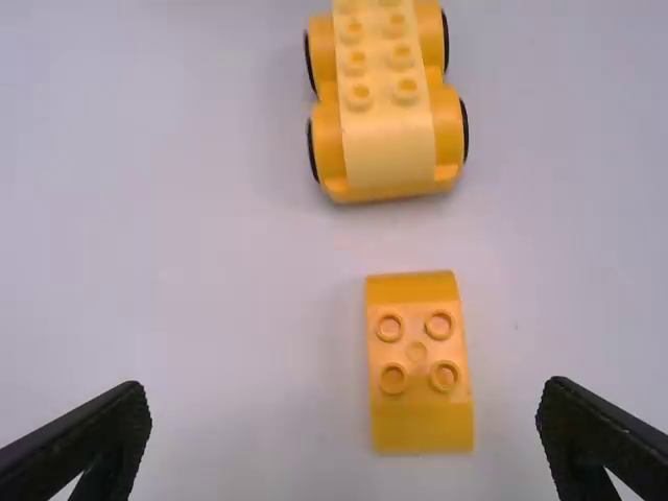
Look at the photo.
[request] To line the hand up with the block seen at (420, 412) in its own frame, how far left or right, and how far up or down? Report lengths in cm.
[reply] Right by 2.3 cm; down by 2.5 cm.
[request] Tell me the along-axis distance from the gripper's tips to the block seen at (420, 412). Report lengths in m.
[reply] 0.020 m.
